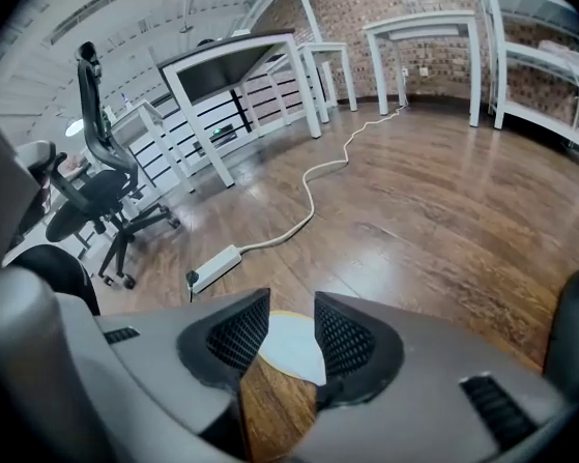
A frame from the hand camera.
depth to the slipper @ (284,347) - 257 mm
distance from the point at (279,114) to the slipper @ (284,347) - 2468 mm
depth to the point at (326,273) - 343 mm
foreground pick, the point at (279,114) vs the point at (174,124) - The point at (174,124)
